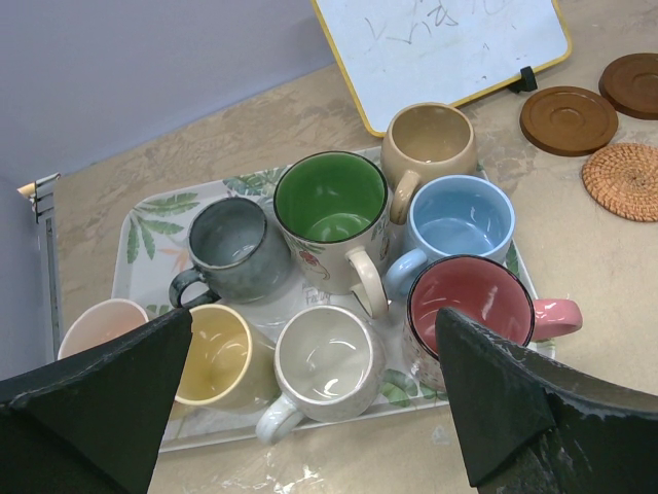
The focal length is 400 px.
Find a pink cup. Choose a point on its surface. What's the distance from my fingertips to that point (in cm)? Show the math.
Where the fingertips would meet: pixel (311, 317), depth: about 14.8 cm
Pink cup: pixel (98, 324), depth: about 36.8 cm
Forward = object depth - fingertip depth = 36.8 - 14.8 = 22.0 cm
Right of the fingertips: about -21.1 cm
Down from the fingertips: about 4.4 cm
Distance = sqrt(forward^2 + right^2 + down^2) = sqrt(22.0^2 + (-21.1)^2 + 4.4^2) = 30.8 cm
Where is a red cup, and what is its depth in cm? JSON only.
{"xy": [472, 303], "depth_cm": 33.3}
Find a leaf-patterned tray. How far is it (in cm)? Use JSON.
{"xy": [145, 232], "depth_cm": 50.8}
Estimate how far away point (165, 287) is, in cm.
46.5
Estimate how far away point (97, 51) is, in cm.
49.9
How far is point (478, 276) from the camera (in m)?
0.309
